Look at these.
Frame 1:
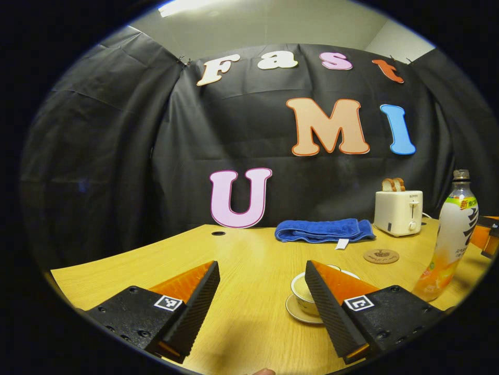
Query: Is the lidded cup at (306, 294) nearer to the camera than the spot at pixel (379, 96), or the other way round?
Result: the lidded cup at (306, 294)
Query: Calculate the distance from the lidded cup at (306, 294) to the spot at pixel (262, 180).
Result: around 58.2cm
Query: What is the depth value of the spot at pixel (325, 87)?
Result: around 61.8cm
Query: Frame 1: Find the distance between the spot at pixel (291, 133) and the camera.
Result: around 66.4cm
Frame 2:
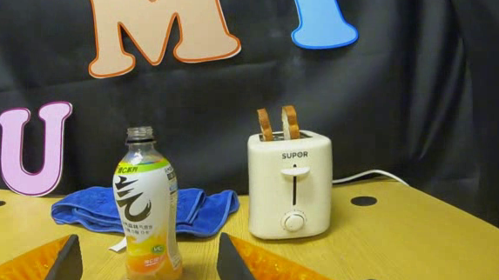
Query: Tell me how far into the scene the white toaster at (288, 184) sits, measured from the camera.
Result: around 40.2cm
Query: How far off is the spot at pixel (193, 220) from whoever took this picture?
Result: around 50.5cm
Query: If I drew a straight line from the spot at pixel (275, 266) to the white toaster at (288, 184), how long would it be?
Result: around 28.5cm
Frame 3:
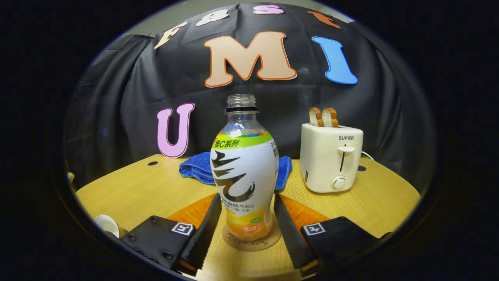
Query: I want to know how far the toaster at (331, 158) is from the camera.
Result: around 22.0cm
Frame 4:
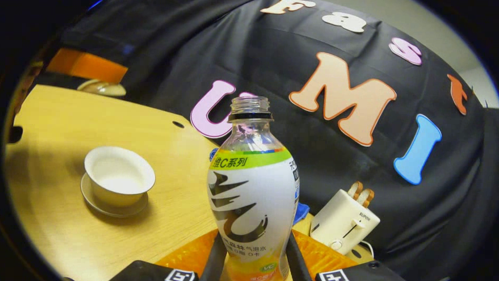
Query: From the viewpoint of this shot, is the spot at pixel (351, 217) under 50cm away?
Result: yep
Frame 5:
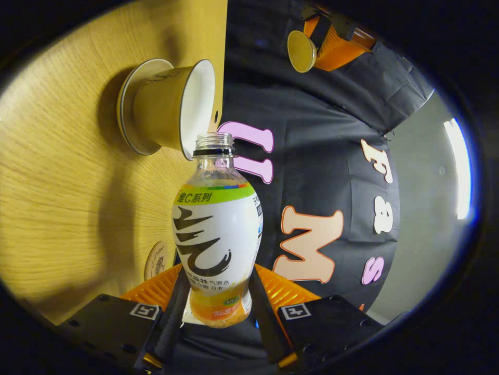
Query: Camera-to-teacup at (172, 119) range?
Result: around 7.2cm
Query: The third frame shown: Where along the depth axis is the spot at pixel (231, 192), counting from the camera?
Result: around 9.8cm
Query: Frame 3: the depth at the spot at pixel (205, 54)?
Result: around 42.3cm
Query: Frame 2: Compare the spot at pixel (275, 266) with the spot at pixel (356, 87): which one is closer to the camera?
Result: the spot at pixel (275, 266)
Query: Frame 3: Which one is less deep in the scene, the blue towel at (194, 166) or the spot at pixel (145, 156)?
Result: the blue towel at (194, 166)
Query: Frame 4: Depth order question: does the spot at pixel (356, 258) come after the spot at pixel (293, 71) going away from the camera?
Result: nope
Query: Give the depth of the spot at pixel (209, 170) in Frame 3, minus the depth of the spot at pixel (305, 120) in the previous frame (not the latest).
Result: -26.8cm
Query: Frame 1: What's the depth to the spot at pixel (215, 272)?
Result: around 12.9cm
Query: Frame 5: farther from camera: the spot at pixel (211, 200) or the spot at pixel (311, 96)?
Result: the spot at pixel (311, 96)
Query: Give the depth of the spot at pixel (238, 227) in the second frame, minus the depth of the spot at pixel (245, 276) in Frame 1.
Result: 22.8cm
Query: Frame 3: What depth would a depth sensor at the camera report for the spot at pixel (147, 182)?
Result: around 31.5cm
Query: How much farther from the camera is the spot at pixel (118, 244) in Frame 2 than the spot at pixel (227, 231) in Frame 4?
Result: 30.8cm
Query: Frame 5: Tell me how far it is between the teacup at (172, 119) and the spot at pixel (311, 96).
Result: around 97.1cm
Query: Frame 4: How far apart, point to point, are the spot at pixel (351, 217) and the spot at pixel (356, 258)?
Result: around 25.8cm
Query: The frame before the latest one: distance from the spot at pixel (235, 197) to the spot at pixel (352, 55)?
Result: around 82.1cm
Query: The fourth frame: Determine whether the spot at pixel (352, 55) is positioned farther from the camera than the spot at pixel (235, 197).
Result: yep
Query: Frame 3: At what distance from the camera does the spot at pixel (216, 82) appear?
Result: around 46.3cm
